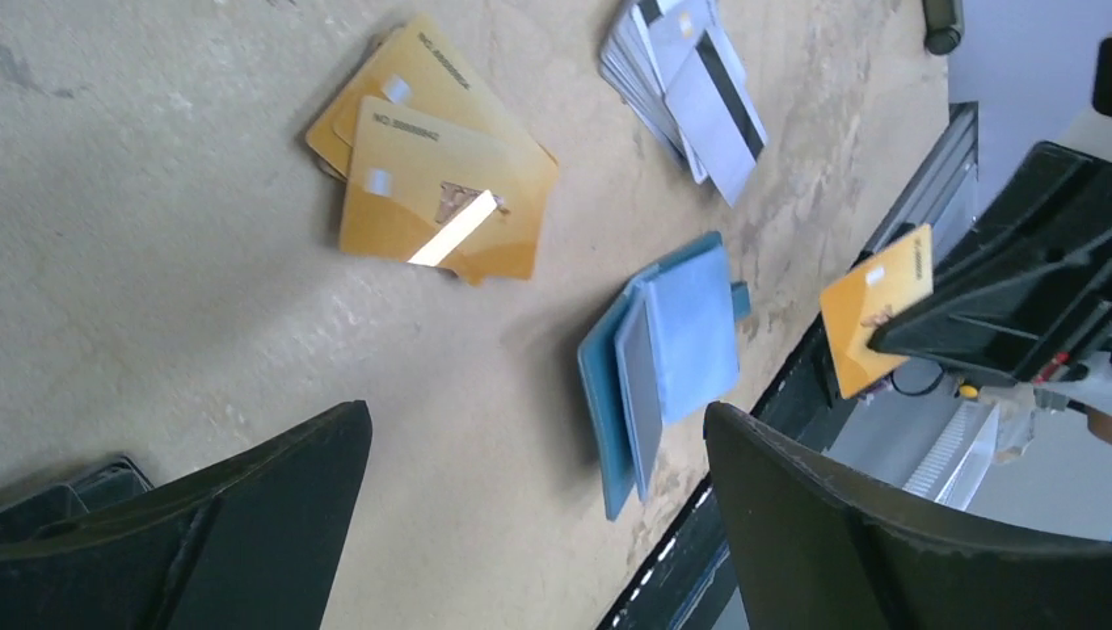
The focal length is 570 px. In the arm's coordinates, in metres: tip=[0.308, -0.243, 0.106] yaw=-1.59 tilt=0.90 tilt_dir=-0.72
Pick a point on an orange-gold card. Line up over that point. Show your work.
Orange-gold card: at (889, 281)
Going straight down, the gripper lands at: (385, 342)
Gap right in the image ≈ 0.179 m
Gap up in the image ≈ 0.022 m
Image right, in the arm's axes = (cos(yaw), sin(yaw)) = (cos(-1.59), sin(-1.59)) = (-0.019, -1.000)
Image up, in the arm's axes = (-sin(yaw), cos(yaw)) = (1.000, -0.019)
Move = gap right · image right + gap up · image up = 0.179 · (-0.019, -1.000) + 0.022 · (1.000, -0.019) = (0.019, -0.179) m
Target = tip + move = (0.308, -0.243) + (0.019, -0.179) = (0.327, -0.422) m
Distance to move = √(0.019² + (-0.179)²) = 0.180 m
Lined up already (within 0.02 m)? 0.180 ≥ 0.02, so no
